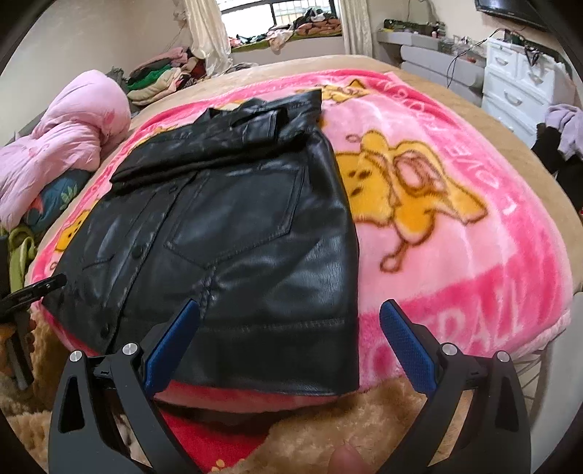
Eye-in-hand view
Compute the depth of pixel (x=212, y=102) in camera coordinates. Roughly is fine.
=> It's roughly 68 centimetres from the lens.
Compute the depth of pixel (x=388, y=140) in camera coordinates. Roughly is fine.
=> It's roughly 27 centimetres from the lens.
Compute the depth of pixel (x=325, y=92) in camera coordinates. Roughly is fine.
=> It's roughly 48 centimetres from the lens.
